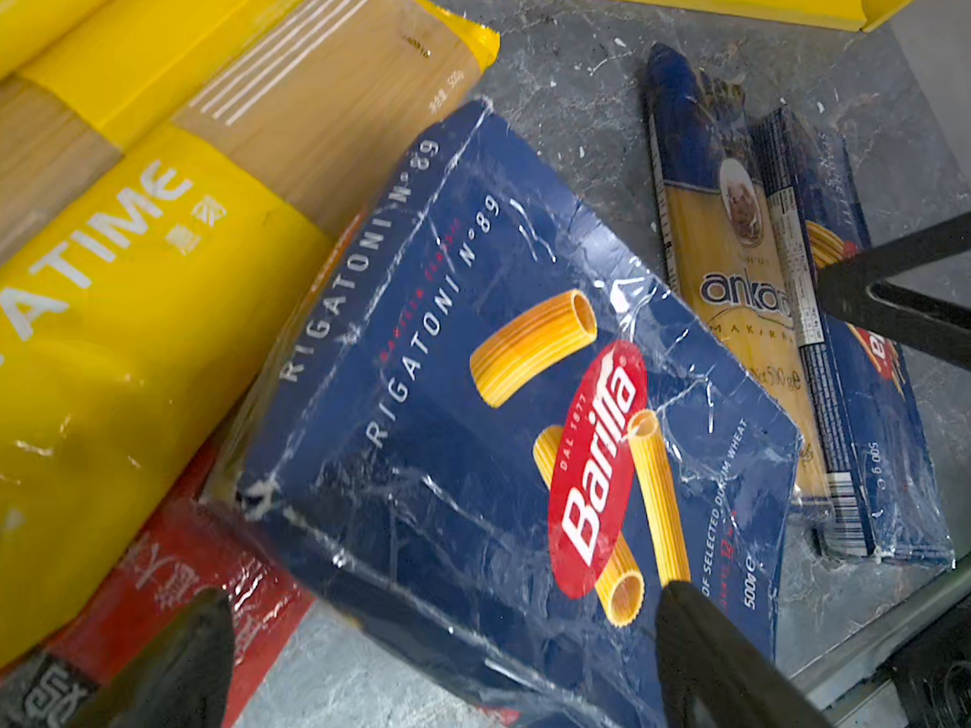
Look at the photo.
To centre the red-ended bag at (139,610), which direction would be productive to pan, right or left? Left
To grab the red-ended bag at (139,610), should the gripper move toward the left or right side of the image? Left
